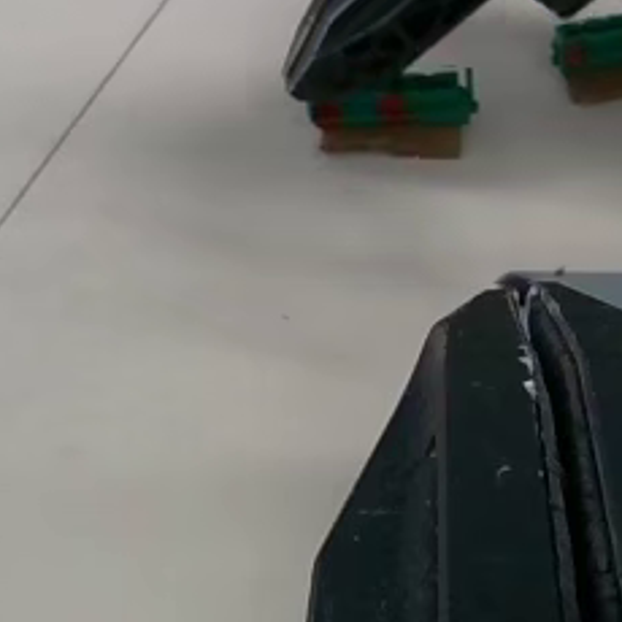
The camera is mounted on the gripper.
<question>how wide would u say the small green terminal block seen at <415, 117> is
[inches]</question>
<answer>0.8 in</answer>
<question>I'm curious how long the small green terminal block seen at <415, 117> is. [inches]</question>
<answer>1.8 in</answer>
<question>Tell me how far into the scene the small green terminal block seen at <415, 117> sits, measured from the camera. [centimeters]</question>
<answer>31.1 cm</answer>
